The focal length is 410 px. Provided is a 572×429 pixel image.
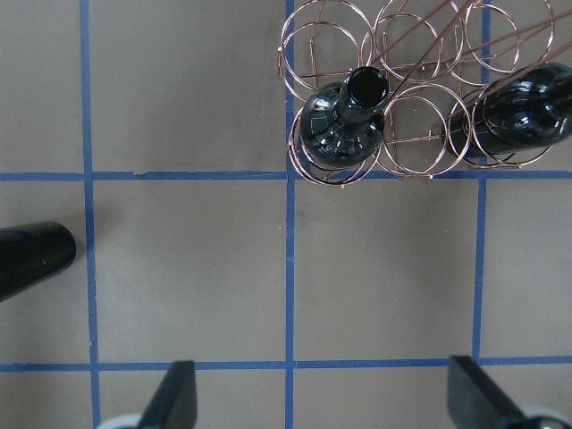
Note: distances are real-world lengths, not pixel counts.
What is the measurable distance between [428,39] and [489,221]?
9.24 inches

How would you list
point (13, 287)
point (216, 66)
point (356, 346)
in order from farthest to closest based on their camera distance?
point (356, 346) → point (216, 66) → point (13, 287)

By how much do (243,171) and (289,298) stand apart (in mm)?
168

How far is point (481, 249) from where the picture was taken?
51.9 cm

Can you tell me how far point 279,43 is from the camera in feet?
1.61

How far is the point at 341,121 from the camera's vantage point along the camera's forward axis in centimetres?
30.9

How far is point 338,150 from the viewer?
335mm

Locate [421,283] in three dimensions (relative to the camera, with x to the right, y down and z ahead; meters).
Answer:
(0.164, 0.091, 0.521)

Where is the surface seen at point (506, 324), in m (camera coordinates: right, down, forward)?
(0.276, 0.146, 0.528)

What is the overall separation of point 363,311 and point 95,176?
14.53 inches

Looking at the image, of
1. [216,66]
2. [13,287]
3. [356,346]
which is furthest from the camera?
[356,346]

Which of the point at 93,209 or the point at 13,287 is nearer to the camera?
the point at 13,287

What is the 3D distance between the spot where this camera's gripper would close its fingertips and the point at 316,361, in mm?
389

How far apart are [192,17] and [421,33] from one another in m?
0.27

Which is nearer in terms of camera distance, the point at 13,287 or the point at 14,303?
the point at 13,287

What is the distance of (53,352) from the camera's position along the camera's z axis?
20.26 inches

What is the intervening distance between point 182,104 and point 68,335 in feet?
1.05

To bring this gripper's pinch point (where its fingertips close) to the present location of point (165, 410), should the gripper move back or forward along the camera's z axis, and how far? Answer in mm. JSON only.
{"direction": "back", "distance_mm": 48}

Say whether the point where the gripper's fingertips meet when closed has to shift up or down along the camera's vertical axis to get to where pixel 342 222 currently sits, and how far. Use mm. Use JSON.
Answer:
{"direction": "up", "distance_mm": 47}

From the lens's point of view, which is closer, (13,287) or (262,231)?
(13,287)

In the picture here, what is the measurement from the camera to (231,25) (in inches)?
19.22

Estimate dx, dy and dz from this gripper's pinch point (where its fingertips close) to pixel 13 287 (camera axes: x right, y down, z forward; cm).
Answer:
(-26.5, 1.0, 21.8)

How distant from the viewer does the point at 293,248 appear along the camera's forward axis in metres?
0.51

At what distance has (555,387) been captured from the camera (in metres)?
0.54

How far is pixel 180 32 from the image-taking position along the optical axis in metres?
0.49

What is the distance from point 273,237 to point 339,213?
0.09 meters

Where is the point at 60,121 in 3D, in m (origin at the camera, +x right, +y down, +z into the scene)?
(-0.275, -0.107, 0.492)
